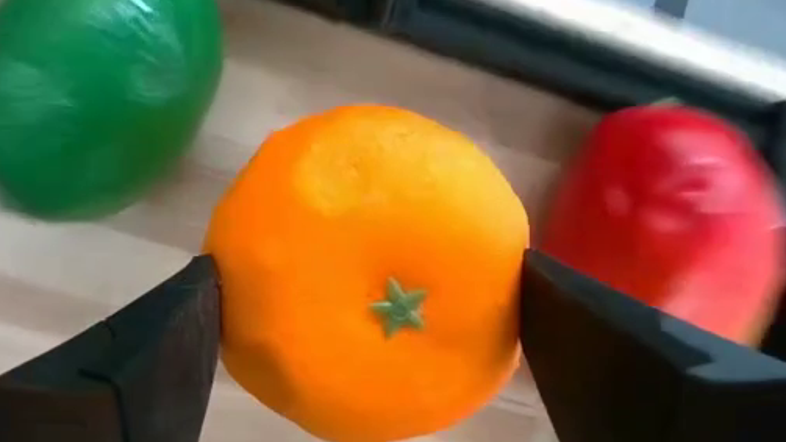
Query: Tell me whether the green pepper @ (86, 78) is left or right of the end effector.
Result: Left
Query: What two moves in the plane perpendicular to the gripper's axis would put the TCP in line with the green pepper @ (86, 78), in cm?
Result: Left 7.2 centimeters, up 3.6 centimeters
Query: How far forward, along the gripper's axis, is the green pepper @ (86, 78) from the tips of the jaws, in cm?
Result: Approx. 3.7 centimeters
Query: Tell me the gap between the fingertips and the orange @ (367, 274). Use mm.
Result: Approx. 15 millimeters
